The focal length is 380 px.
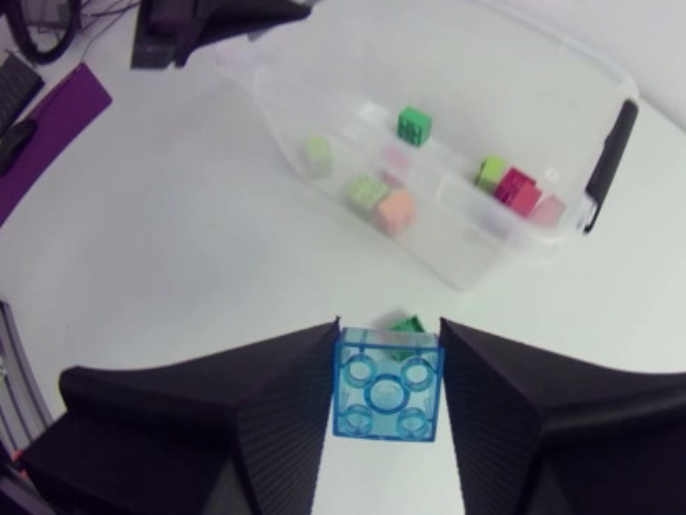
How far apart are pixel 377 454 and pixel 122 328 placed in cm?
28.4

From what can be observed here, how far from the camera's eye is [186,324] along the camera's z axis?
34.6cm

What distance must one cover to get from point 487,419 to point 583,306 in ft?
1.057

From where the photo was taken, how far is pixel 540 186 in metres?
0.340

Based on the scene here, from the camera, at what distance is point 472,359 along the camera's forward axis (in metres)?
0.071

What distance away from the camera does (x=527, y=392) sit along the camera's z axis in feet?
0.156

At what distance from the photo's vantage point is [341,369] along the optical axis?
0.094 metres

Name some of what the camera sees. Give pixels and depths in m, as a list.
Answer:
- blue brick (387, 386): 0.091 m

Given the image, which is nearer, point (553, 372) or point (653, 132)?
point (553, 372)

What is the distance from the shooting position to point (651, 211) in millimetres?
336

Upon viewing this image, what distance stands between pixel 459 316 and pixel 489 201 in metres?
0.179

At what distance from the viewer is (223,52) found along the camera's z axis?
0.781ft

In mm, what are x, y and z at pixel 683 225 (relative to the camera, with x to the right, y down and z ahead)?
(416, -32, 324)

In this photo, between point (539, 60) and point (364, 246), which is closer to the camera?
point (539, 60)

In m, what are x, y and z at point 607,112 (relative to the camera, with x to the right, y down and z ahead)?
(0.204, -0.113, 0.226)

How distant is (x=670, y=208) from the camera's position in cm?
33.5

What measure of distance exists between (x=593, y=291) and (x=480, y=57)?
251mm

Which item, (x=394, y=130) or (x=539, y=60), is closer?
(x=539, y=60)
